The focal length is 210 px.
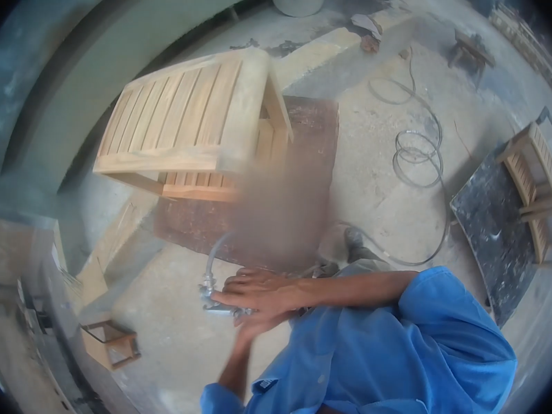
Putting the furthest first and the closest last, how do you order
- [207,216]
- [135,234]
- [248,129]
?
1. [135,234]
2. [207,216]
3. [248,129]

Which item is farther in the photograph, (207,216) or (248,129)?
(207,216)

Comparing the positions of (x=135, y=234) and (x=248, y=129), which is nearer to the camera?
(x=248, y=129)

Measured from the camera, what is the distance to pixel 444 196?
119.5cm

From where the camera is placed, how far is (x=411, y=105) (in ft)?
4.565

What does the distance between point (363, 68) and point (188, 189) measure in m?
1.685

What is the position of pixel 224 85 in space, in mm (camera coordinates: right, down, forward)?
(-101, -239, 360)

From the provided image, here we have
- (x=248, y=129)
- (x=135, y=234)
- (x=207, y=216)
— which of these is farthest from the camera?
(x=135, y=234)

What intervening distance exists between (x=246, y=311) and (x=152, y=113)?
46.6cm

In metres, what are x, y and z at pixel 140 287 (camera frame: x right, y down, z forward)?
(-1.297, 0.778, 1.628)

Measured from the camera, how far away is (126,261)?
130.1 centimetres

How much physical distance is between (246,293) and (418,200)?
1396 millimetres

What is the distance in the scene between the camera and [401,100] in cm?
141.0

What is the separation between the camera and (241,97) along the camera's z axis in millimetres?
351

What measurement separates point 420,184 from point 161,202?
1.614 m

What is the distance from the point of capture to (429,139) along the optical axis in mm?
1306

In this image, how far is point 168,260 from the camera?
1.544 metres

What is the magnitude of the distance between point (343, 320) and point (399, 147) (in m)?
1.437

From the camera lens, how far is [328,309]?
375 millimetres

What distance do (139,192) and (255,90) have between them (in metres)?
1.094

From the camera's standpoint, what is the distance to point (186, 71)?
39.6 cm

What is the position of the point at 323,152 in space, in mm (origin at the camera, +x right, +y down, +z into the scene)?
(177, -206, 768)
